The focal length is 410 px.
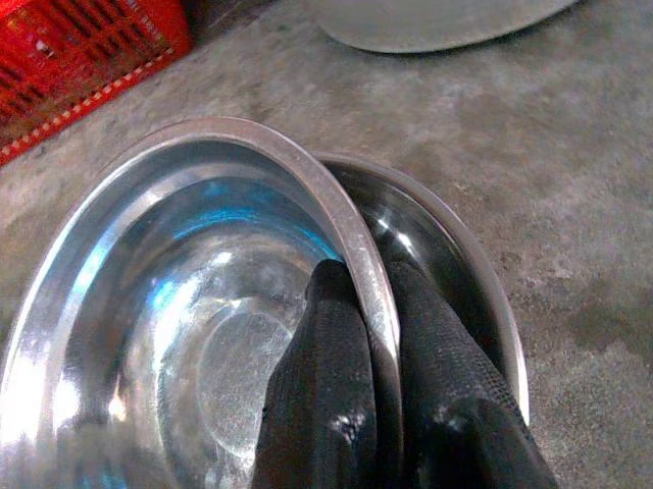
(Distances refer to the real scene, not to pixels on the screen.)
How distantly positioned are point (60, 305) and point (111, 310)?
17 millimetres

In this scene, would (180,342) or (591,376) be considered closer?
(591,376)

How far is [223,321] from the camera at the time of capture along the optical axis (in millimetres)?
147

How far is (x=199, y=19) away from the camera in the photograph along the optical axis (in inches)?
13.15

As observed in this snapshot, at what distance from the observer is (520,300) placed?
0.448 feet

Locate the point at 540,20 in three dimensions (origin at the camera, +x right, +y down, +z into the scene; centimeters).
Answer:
(9.9, -10.2, 18.2)

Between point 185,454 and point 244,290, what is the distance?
0.193 feet

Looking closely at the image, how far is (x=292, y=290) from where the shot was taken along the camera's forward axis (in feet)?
0.44

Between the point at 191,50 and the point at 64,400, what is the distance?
0.27 metres

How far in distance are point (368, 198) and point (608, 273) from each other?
3.24 inches

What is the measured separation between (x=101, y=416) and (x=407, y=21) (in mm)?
210

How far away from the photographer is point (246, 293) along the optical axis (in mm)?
145

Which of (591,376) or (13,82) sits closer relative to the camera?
(591,376)

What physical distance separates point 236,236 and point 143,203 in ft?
0.11

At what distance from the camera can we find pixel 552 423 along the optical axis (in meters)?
0.12

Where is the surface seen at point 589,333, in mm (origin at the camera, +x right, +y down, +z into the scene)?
(83, 28, 124)

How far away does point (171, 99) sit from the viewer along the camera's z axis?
0.28 meters

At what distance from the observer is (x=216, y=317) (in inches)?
5.86

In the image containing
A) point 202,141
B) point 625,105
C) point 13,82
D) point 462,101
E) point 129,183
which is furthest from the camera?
point 13,82

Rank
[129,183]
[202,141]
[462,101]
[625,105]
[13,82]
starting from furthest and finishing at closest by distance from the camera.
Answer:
1. [13,82]
2. [462,101]
3. [625,105]
4. [129,183]
5. [202,141]

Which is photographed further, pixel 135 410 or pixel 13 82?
pixel 13 82

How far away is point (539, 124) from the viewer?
17.0cm

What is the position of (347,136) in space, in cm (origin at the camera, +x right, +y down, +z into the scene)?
(1.2, -5.5, 20.6)
